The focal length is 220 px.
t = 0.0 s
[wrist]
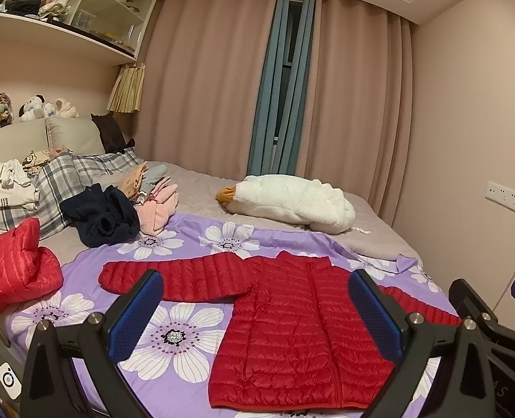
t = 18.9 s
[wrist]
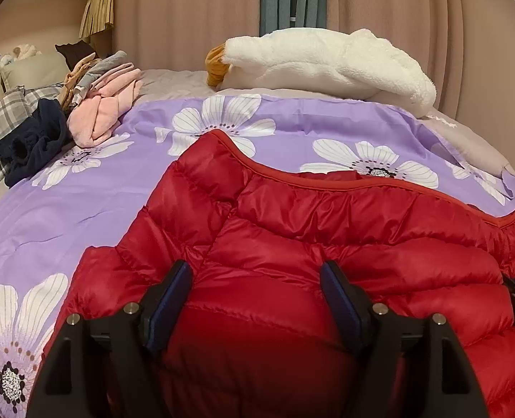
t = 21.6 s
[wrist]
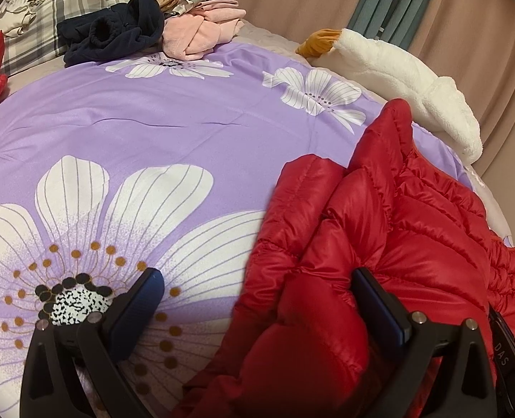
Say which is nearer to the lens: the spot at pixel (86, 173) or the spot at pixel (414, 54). The spot at pixel (86, 173).
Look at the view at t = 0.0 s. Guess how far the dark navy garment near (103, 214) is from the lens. Approx. 24.4 inches.
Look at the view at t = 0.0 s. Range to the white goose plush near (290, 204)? Approx. 34.2 inches.
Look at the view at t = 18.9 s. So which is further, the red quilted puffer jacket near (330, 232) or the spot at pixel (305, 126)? The spot at pixel (305, 126).
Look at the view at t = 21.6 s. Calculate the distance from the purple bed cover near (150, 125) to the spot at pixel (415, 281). Approx. 9.2 inches.
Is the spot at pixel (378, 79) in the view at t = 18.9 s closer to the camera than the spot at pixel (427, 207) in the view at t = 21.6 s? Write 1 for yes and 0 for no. 0
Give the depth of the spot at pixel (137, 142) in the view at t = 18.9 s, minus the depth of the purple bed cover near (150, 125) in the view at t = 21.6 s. 7.7 inches.
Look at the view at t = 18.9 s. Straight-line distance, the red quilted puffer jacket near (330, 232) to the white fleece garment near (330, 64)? Approx. 15.8 inches.
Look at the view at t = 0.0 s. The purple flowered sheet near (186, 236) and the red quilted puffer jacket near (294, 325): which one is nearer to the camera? The red quilted puffer jacket.
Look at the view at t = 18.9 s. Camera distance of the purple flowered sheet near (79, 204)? Approx. 8.4 inches.
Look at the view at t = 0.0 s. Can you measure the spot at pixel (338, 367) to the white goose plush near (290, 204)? Approx. 25.5 inches.
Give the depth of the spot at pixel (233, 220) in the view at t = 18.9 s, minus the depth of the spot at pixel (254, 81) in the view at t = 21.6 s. -9.4 inches.
